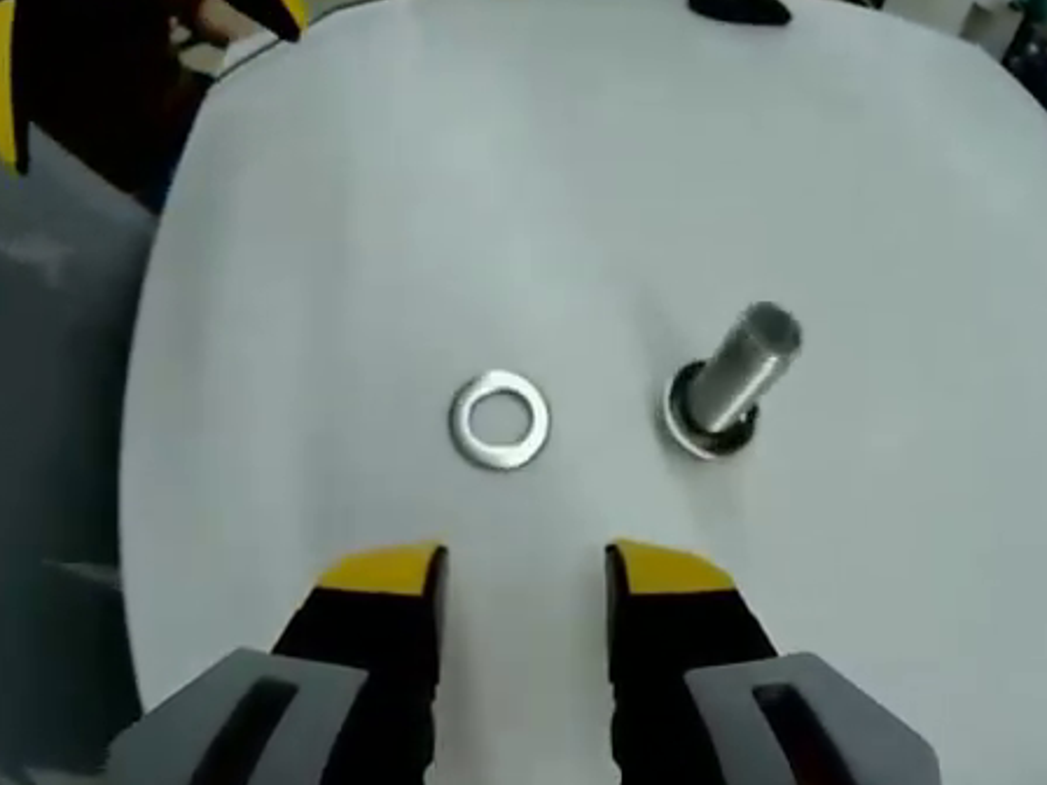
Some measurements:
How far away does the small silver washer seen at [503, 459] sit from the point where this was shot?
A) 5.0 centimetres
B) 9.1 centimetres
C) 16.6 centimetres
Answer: C
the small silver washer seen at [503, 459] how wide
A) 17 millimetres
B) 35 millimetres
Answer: B
